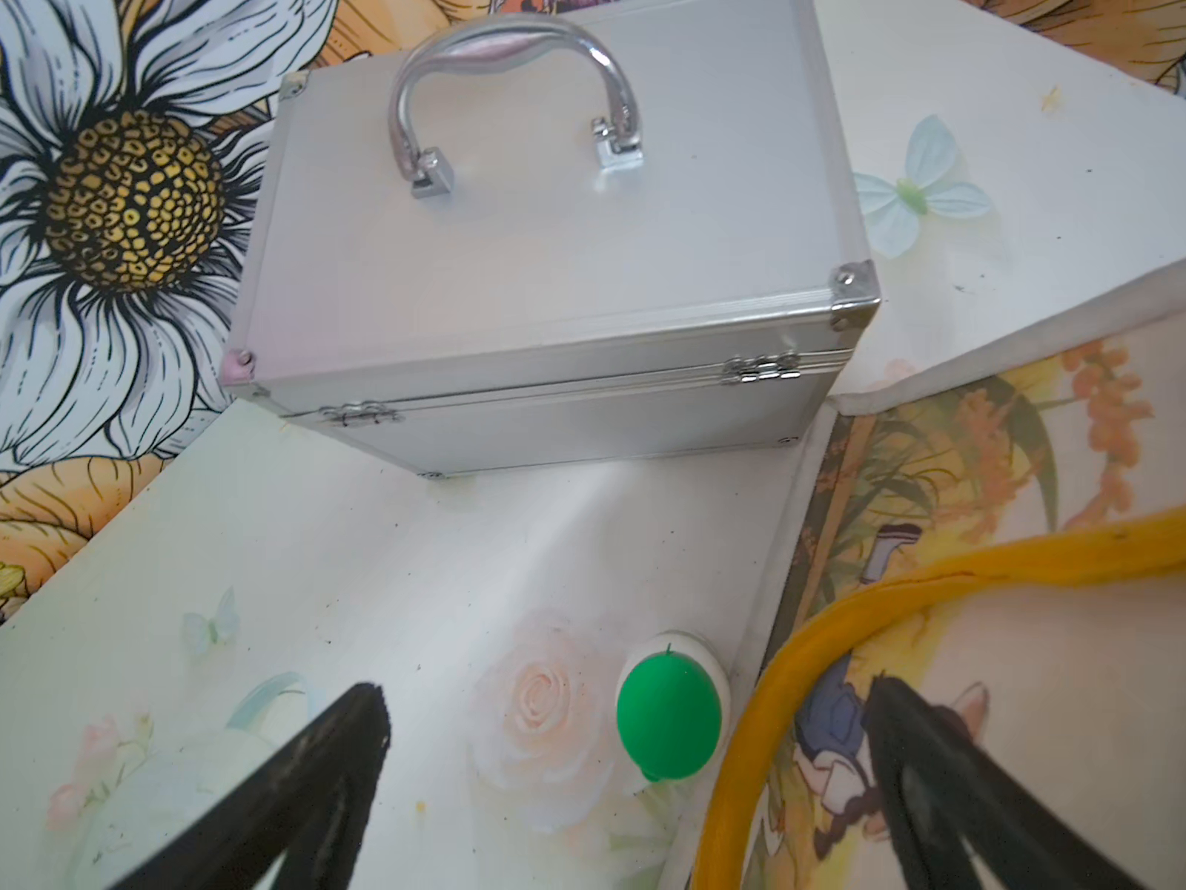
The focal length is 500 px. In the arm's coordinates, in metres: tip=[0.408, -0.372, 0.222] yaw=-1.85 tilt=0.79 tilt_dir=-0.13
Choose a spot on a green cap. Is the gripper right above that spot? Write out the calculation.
Green cap: pixel (669, 727)
Where the gripper would land: (673, 655)
Offset right in the image ≈ -0.003 m
Offset up in the image ≈ -0.024 m
Image right, in the arm's axes = (cos(yaw), sin(yaw)) = (cos(-1.85), sin(-1.85)) = (-0.276, -0.961)
Image up, in the arm's axes = (-sin(yaw), cos(yaw)) = (0.961, -0.276)
Move = offset right · image right + offset up · image up = -0.003 · (-0.276, -0.961) + (-0.024) · (0.961, -0.276) = (-0.022, 0.010) m
Target = tip + move = (0.408, -0.372) + (-0.022, 0.010) = (0.386, -0.362) m
Length of the move = √((-0.022)² + 0.010²) = 0.024 m
Lined up (within 0.02 m)? 0.024 ≥ 0.02, so no
